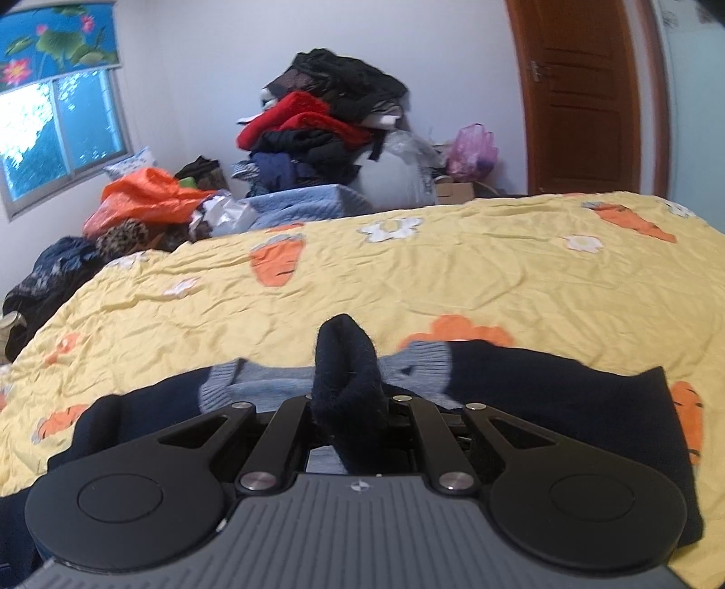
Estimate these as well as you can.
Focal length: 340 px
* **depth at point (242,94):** 205.4 centimetres.
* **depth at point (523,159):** 189.0 centimetres.
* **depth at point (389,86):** 178.2 centimetres.
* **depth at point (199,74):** 200.2 centimetres.
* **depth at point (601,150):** 163.4 centimetres.
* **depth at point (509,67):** 158.2 centimetres.
